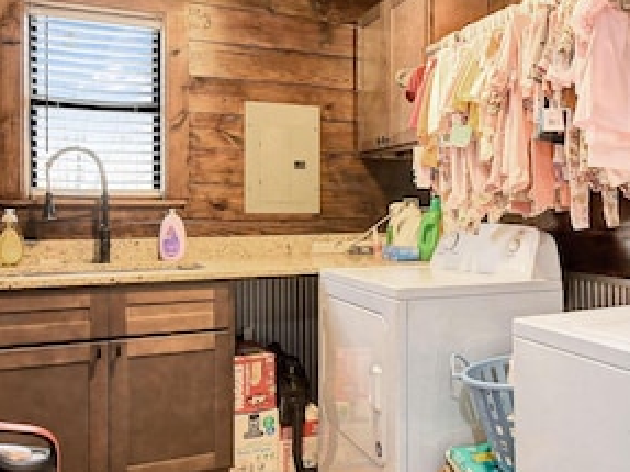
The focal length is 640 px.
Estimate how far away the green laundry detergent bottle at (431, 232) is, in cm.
286.1
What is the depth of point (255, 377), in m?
2.721
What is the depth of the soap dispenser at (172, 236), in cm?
305.3
